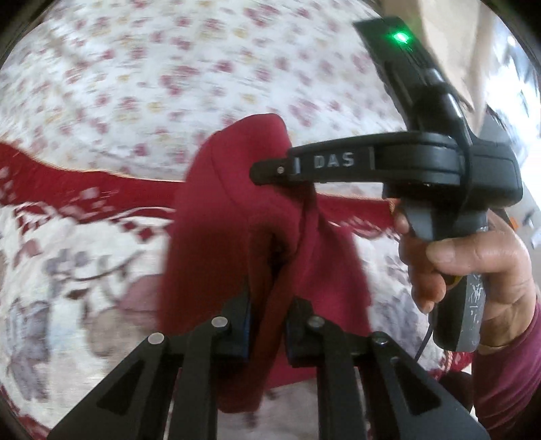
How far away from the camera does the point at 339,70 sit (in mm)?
349

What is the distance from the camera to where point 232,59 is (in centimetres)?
28.2

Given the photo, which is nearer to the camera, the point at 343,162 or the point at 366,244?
the point at 343,162

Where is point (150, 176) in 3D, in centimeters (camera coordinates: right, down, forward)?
(-21.6, -9.3, 33.3)

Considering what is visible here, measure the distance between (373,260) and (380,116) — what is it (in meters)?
0.39

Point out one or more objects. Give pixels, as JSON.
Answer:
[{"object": "small dark red fleece garment", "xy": [237, 217]}]

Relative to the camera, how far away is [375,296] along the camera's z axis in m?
0.28

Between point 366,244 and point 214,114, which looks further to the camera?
point 366,244

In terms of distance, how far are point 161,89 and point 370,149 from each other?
0.37 metres

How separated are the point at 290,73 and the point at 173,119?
242mm

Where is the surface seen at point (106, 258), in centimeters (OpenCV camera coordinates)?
(-19.5, 3.8, 19.3)

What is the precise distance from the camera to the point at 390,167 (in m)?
0.06

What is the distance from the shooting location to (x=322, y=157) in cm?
7.8

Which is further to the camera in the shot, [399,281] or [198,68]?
[399,281]

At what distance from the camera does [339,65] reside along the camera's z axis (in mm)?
340

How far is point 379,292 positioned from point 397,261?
11.9 cm

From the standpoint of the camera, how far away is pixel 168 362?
2.40 inches

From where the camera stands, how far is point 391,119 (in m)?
0.46
